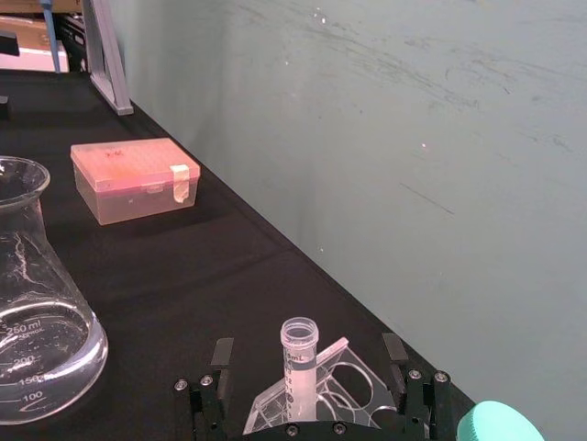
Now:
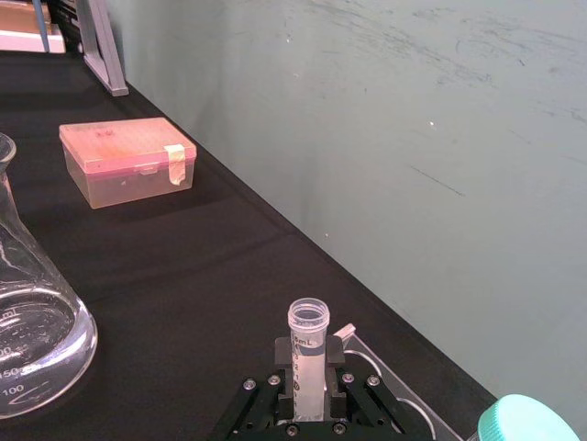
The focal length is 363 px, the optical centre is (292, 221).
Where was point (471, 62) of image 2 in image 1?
[460, 89]
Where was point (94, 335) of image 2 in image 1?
[105, 347]
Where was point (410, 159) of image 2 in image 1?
[403, 178]
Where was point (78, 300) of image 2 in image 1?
[92, 313]
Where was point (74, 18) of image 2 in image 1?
[79, 36]
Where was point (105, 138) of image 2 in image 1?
[114, 158]
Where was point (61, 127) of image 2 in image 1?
[73, 147]
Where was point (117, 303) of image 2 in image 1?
[125, 316]
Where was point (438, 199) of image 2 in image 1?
[430, 217]
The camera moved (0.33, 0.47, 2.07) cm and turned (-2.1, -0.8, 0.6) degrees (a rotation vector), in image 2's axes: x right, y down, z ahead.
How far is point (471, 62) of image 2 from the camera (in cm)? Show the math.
In image 1: (460, 89)
Lens distortion: small
Without the rotation = (460, 89) rotated by (2.1, 0.8, -0.6) degrees = (467, 71)
Parallax in y = 71 - 62 = 9 px, too small to triangulate
Depth ≈ 55.0 cm
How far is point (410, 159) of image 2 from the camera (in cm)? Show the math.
In image 1: (403, 178)
Lens distortion: small
Without the rotation = (403, 178) rotated by (2.1, 0.8, -0.6) degrees = (409, 163)
Parallax in y = 163 - 159 = 4 px, too small to triangulate
Depth ≈ 67.1 cm
